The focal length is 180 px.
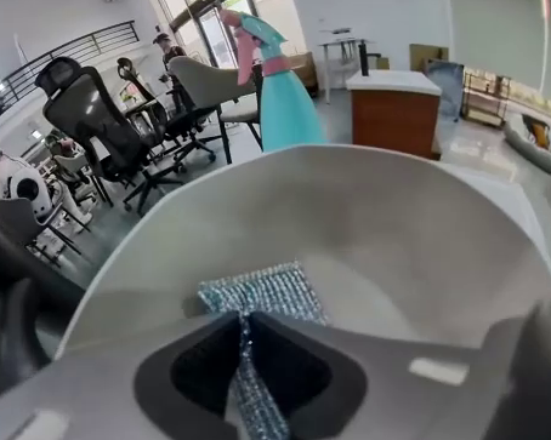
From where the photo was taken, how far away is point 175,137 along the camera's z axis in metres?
1.477

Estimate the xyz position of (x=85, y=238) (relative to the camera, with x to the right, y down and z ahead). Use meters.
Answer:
(-1.825, 0.174, 1.210)

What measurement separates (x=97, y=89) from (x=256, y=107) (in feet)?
2.958

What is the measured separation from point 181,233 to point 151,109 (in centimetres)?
141.4

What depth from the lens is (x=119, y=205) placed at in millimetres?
1476

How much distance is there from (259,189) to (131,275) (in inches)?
4.48

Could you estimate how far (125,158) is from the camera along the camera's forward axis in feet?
2.954

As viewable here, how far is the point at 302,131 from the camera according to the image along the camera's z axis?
0.661ft

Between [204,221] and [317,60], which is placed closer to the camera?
[204,221]

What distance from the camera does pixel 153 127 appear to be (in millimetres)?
1051

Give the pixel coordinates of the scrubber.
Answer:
(263, 295)

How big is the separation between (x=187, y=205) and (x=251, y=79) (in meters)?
0.799

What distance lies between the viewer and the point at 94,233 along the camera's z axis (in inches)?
48.41

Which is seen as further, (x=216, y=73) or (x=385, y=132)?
(x=385, y=132)

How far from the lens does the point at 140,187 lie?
4.303 ft

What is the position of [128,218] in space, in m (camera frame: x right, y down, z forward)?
(-1.238, -0.015, 1.248)

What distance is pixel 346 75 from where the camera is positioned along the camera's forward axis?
2720mm

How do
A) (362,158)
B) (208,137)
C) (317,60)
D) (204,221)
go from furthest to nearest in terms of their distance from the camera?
(317,60)
(208,137)
(362,158)
(204,221)
